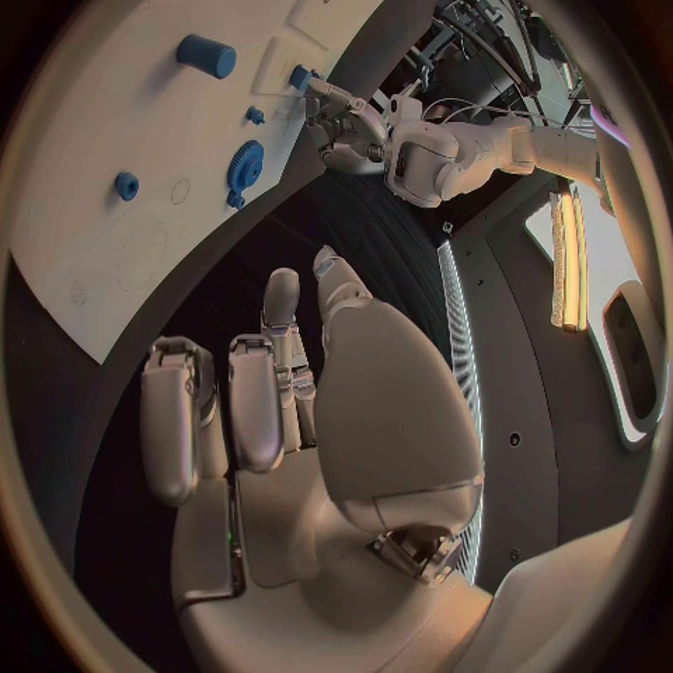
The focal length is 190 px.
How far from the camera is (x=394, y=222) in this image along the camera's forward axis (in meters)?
1.763

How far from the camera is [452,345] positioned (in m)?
1.650

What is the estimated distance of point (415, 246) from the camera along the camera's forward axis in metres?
1.932

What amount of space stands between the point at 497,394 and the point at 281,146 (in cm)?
174.4

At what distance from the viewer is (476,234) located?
1966 millimetres

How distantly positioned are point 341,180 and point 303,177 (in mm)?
1067

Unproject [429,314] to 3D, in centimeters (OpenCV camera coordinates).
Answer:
(87.0, -15.4, 153.7)

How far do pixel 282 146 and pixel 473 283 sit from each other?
225.6 cm

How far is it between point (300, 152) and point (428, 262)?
6.925 feet

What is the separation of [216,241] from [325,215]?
2.838 ft

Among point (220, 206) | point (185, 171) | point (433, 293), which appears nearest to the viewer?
point (185, 171)

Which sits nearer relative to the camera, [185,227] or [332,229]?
[185,227]

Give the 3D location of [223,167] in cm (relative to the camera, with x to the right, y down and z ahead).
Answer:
(-12.4, -15.6, 16.4)

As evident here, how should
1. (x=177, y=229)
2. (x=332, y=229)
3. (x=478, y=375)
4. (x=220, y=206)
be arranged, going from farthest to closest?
(x=478, y=375), (x=332, y=229), (x=220, y=206), (x=177, y=229)

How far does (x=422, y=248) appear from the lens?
207.9cm

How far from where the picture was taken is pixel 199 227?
194 millimetres

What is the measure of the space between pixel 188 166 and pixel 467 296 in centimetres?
231.6

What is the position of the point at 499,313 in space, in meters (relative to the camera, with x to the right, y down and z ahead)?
(1.575, -0.173, 1.348)

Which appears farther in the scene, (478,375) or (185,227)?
(478,375)

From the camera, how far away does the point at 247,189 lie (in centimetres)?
25.0

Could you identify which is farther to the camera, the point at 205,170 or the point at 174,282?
the point at 174,282

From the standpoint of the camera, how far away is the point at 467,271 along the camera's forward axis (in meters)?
1.883

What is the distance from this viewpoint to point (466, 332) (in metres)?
1.583
